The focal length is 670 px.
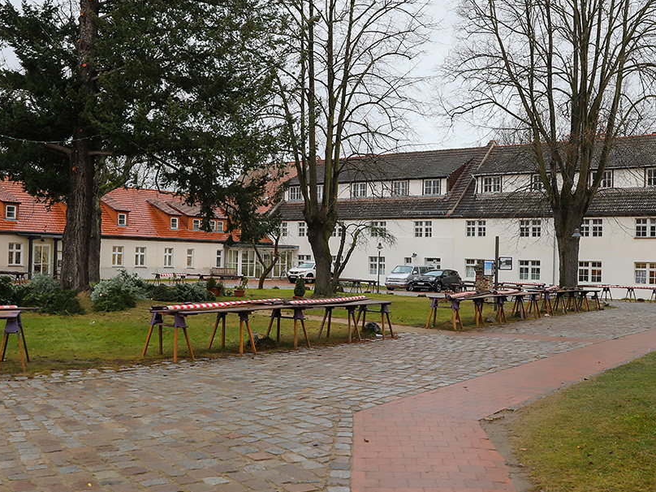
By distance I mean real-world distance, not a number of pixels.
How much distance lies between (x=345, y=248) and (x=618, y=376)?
42994 millimetres

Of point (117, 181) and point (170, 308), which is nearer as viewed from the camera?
point (170, 308)

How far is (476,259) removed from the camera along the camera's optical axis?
4550 cm

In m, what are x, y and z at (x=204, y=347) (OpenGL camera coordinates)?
(-2.41, -2.00, -13.30)

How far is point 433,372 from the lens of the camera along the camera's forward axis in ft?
35.1

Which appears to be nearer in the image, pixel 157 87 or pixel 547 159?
pixel 157 87

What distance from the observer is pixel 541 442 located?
624 cm

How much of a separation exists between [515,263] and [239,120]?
3092 centimetres

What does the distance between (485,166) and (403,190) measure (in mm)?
6557

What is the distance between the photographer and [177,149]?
17468 mm

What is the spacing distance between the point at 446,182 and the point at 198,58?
1289 inches

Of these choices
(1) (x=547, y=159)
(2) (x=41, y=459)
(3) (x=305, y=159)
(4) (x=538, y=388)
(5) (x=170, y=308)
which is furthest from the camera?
(1) (x=547, y=159)

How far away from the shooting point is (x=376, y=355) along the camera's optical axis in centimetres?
1275

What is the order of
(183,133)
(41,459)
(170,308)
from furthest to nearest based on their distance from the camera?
(183,133) → (170,308) → (41,459)

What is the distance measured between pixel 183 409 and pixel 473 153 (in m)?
45.9

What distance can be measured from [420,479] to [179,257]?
48.0 metres

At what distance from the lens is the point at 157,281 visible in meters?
39.0

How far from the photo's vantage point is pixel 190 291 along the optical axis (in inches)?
859

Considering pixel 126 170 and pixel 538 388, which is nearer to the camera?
pixel 538 388

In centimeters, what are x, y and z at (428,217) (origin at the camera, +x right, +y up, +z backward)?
(719, 205, -4801)

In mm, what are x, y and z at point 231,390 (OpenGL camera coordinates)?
(-1235, -1862, -8755)

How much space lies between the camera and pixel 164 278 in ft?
149

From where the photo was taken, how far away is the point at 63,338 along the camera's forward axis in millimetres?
13426
